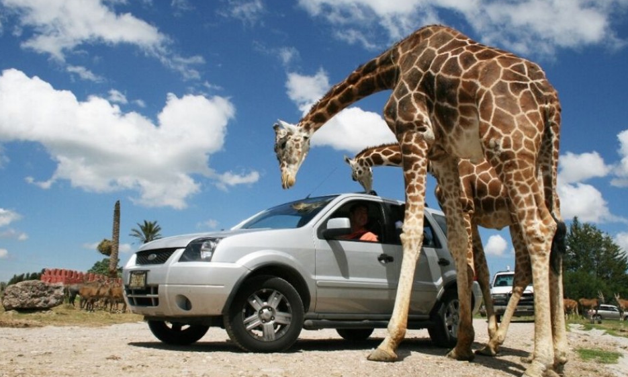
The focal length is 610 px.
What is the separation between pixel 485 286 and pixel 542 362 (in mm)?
2869

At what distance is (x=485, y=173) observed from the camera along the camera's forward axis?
9.55 metres

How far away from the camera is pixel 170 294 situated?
677 cm

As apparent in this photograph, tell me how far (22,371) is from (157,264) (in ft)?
6.92

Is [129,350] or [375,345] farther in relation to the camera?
[375,345]

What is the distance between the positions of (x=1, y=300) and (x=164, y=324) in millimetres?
17741

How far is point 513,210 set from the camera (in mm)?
6486

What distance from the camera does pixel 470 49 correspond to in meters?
7.47

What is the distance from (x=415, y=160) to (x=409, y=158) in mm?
84

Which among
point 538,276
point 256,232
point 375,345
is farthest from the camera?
point 375,345

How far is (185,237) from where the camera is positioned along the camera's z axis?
729 cm

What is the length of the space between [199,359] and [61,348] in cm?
210

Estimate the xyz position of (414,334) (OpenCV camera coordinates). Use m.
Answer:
(2.05, 2.98, 12.49)

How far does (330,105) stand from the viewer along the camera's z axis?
9.63 meters

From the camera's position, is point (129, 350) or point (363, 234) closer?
point (129, 350)

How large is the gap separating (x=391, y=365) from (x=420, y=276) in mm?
2224

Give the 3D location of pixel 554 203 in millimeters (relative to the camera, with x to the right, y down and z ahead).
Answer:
(2855, 183, 7226)

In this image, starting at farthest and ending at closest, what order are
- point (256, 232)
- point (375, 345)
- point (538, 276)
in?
point (375, 345) → point (256, 232) → point (538, 276)

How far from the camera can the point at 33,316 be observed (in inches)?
737

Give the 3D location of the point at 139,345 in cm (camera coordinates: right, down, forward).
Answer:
(-212, 191, 753)

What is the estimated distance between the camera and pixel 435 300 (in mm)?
8682

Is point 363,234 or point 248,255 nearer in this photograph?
point 248,255

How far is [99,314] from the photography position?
20.8 m
